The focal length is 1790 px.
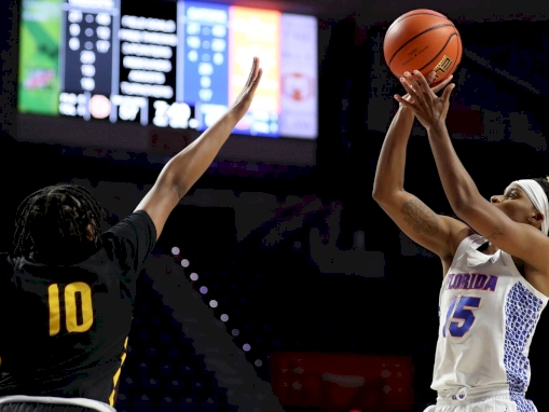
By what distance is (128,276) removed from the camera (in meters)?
4.52

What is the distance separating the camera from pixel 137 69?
47.9 feet

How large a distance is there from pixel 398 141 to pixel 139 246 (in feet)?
8.87

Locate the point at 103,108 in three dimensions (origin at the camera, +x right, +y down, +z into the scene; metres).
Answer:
(-1.37, -0.78, 14.31)

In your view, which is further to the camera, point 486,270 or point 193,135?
point 193,135

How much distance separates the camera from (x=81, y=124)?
14.2m

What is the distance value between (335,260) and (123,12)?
9.88 ft

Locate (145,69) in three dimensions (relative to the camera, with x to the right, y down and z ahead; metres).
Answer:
(-1.05, -1.11, 14.61)

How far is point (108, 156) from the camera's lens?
15102 mm

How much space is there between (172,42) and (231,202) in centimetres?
198

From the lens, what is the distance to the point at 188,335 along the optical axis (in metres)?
14.8

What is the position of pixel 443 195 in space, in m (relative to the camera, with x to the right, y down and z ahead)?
(1.58, -0.10, 16.66)

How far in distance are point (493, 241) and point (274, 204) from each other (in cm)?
997

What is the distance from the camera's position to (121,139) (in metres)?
14.3

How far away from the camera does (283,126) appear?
49.4ft

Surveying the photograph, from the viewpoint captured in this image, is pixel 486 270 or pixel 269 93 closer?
pixel 486 270

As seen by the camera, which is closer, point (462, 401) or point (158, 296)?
point (462, 401)

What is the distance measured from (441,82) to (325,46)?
9.11 m

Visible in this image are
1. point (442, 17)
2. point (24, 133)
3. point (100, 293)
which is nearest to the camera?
point (100, 293)

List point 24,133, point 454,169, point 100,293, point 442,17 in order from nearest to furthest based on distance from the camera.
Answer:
point 100,293 → point 454,169 → point 442,17 → point 24,133

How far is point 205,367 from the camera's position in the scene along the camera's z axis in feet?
47.8

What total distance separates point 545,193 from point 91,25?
7.93 meters

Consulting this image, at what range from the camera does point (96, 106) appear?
14.3 meters
